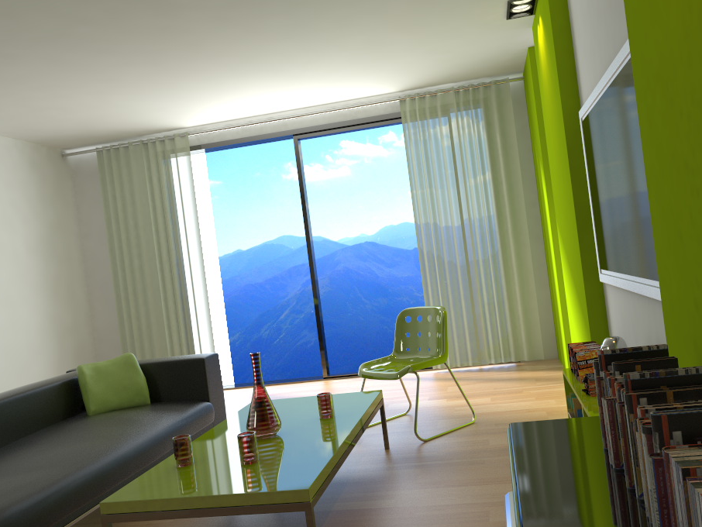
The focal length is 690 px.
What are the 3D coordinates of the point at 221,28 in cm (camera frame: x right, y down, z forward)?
(-79, -144, 422)

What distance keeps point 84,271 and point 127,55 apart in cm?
335

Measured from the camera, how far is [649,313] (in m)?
2.75

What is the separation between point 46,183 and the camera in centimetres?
679

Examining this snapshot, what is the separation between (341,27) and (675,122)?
3.11 meters

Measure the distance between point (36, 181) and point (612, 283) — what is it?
5.48 m

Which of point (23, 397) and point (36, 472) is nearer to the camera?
point (36, 472)

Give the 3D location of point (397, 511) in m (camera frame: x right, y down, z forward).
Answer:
(0.21, 1.09, 3.03)

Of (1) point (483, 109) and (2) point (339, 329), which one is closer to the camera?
(1) point (483, 109)

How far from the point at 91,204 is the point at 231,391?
2450mm

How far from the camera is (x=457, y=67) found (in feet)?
18.9

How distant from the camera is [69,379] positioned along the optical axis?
171 inches

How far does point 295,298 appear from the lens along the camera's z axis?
42.5ft

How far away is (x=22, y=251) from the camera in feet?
20.7

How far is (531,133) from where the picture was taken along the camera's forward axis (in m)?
6.19

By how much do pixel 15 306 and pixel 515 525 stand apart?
19.1ft

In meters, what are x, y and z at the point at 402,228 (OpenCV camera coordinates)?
(0.96, -0.66, 12.79)

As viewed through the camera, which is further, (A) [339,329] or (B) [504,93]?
(A) [339,329]

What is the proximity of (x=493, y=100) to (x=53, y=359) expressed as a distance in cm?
477

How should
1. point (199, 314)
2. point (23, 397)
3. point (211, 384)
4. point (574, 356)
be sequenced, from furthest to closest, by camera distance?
point (199, 314) > point (211, 384) > point (23, 397) > point (574, 356)

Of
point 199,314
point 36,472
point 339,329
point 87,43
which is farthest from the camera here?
point 339,329

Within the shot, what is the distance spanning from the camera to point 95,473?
313 cm

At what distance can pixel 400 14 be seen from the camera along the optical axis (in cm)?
434
